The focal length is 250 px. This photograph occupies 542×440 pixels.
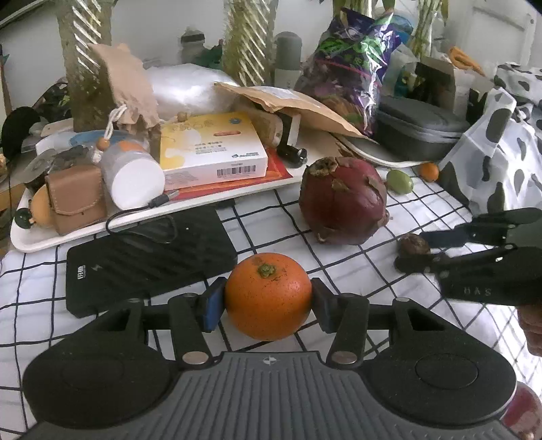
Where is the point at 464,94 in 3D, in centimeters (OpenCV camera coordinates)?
(41.0, -27.6, 35.4)

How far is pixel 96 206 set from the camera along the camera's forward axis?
0.609ft

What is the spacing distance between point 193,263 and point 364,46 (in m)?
0.344

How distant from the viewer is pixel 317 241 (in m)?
0.221

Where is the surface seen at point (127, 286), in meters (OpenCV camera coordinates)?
(-0.105, 0.045, 0.162)

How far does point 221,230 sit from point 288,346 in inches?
4.27

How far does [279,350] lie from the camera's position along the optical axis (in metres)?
0.152

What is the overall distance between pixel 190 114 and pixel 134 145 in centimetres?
9.7

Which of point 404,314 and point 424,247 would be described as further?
point 424,247

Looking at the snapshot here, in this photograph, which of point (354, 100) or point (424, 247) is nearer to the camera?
point (424, 247)

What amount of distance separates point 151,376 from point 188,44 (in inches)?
28.31

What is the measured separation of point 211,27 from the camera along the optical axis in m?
0.596

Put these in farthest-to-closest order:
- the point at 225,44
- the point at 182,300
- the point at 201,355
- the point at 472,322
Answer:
the point at 225,44
the point at 472,322
the point at 182,300
the point at 201,355

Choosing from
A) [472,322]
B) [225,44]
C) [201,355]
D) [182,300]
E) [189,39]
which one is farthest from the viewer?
[189,39]

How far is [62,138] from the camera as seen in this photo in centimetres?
24.2

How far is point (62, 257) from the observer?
17.2 centimetres

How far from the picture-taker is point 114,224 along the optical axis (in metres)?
0.186

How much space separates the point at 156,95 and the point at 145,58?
0.540 metres

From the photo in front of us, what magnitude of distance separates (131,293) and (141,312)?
93 millimetres

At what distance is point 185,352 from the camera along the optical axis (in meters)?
0.063

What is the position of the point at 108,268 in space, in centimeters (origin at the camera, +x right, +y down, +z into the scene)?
(-12.5, 3.3, 16.6)

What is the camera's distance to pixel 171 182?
22.5 cm

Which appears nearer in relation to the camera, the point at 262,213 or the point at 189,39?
the point at 262,213
